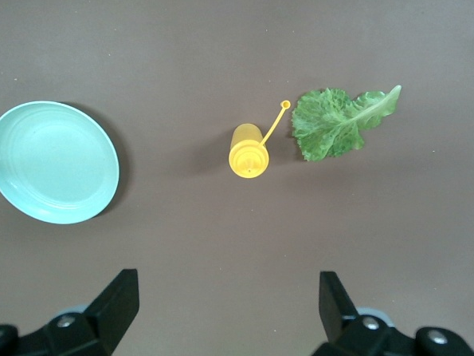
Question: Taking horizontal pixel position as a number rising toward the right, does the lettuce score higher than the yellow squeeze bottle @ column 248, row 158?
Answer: yes

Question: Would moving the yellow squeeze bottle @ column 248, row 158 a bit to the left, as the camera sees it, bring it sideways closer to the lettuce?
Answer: no

